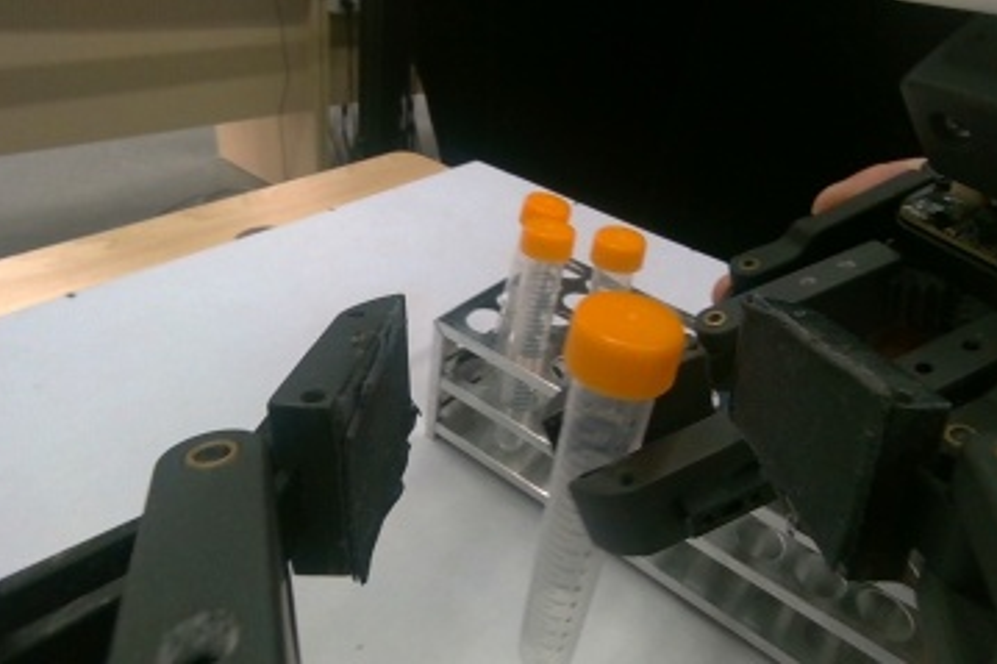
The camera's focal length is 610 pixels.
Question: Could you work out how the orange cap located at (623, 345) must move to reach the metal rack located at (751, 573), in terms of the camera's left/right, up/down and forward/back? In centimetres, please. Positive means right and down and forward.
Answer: +6.6, +8.4, +10.8

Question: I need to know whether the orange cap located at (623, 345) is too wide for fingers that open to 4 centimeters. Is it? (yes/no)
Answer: No.

